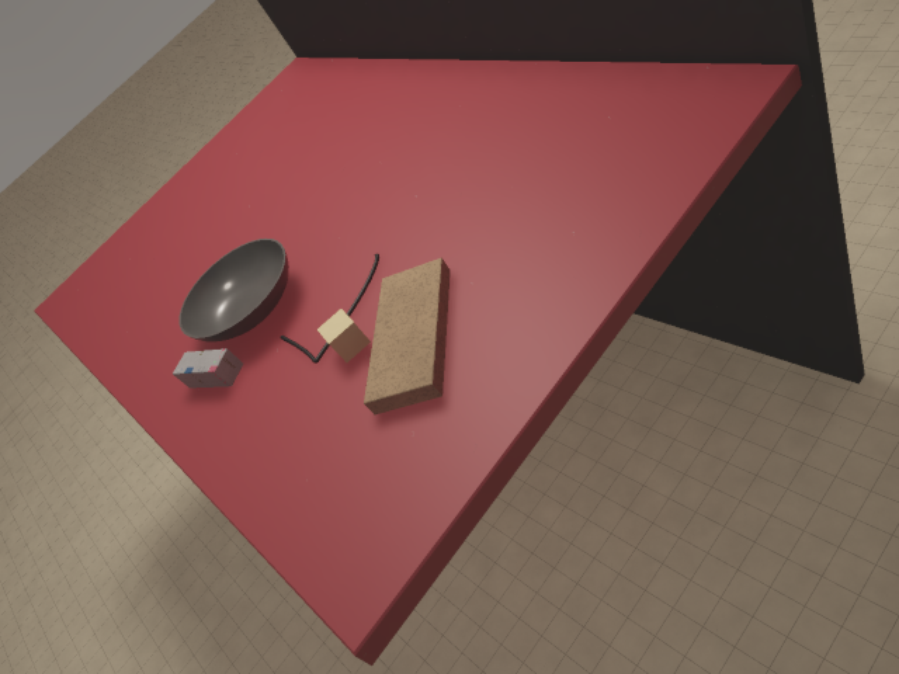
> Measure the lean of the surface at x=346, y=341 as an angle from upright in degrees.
1
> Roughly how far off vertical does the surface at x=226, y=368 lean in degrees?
1
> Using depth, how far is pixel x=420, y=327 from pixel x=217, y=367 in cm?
28.0
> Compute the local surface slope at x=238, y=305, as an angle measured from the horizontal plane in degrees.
2
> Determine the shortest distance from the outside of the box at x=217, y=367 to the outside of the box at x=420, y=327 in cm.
21.1
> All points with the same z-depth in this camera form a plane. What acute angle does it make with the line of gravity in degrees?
41
